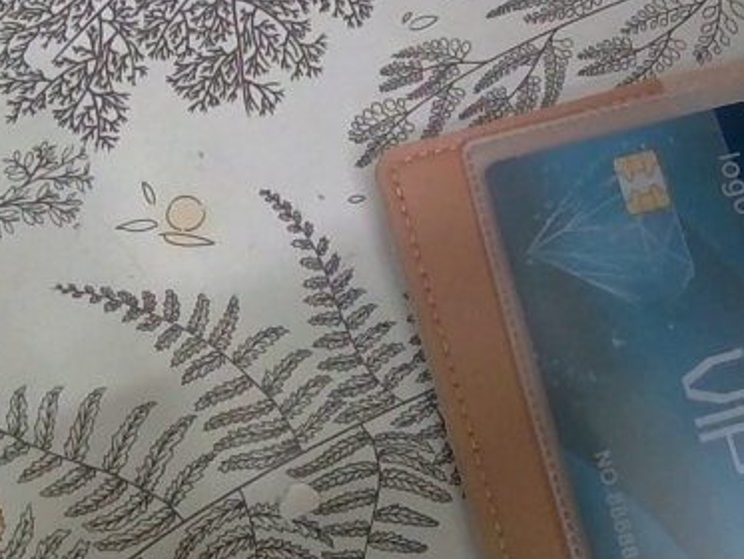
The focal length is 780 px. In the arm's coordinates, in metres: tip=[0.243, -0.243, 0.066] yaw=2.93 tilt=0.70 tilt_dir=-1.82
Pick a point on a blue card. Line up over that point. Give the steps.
Blue card: at (657, 320)
Where the gripper would land: (370, 454)
Gap right in the picture ≈ 0.051 m
Gap up in the picture ≈ 0.023 m
Picture right, in the arm's axes = (cos(yaw), sin(yaw)) = (cos(2.93), sin(2.93)) = (-0.978, 0.210)
Picture up, in the arm's axes = (-sin(yaw), cos(yaw)) = (-0.210, -0.978)
Move = gap right · picture right + gap up · picture up = 0.051 · (-0.978, 0.210) + 0.023 · (-0.210, -0.978) = (-0.055, -0.012) m
New position = tip + move = (0.243, -0.243) + (-0.055, -0.012) = (0.188, -0.255) m
Distance to move = √((-0.055)² + (-0.012)²) = 0.056 m
Lined up to begin with (within 0.02 m)? 0.056 ≥ 0.02, so no
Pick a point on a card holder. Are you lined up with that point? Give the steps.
Card holder: at (435, 320)
Where the gripper would land: (370, 454)
Gap right in the picture ≈ 0.013 m
Gap up in the picture ≈ 0.024 m
Picture right, in the arm's axes = (cos(yaw), sin(yaw)) = (cos(2.93), sin(2.93)) = (-0.978, 0.210)
Picture up, in the arm's axes = (-sin(yaw), cos(yaw)) = (-0.210, -0.978)
Move = gap right · picture right + gap up · picture up = 0.013 · (-0.978, 0.210) + 0.024 · (-0.210, -0.978) = (-0.018, -0.021) m
New position = tip + move = (0.243, -0.243) + (-0.018, -0.021) = (0.225, -0.264) m
Distance to move = √((-0.018)² + (-0.021)²) = 0.028 m
Lined up (within 0.02 m)? 0.028 ≥ 0.02, so no
